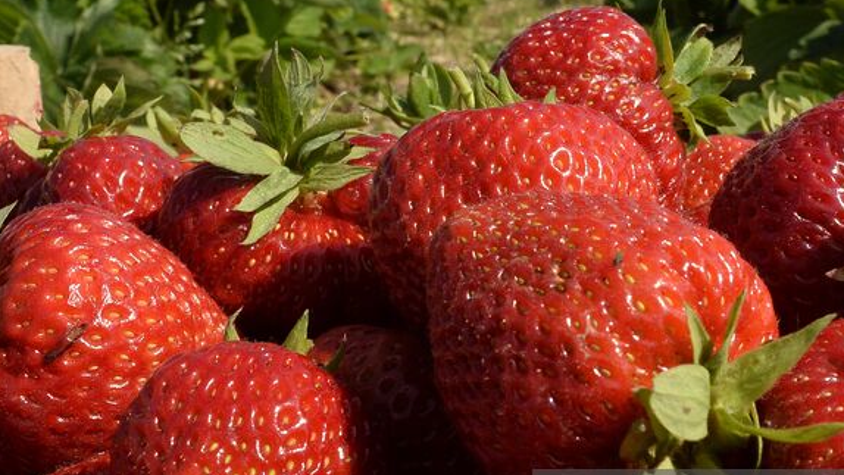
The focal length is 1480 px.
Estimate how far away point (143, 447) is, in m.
0.162
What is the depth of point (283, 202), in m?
0.205
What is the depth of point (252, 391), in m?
0.162
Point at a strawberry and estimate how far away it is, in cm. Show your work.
Location: (587, 331)
Opposite edges: (434, 340), (809, 336)
Apparent size = sqrt((809 - 434)^2 + (340 - 336)^2) = 375 px
Physical size: about 4.0 cm
Distance from the camera = focal length * physical size / apparent size = 1480 * 4.0 / 375 = 15.8 cm
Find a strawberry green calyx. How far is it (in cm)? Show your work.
Location: (721, 402)
Opposite edges: (619, 450), (831, 321)
Apparent size = sqrt((831 - 619)^2 + (450 - 321)^2) = 248 px
Physical size: about 2.5 cm
Distance from the camera = focal length * physical size / apparent size = 1480 * 2.5 / 248 = 14.9 cm
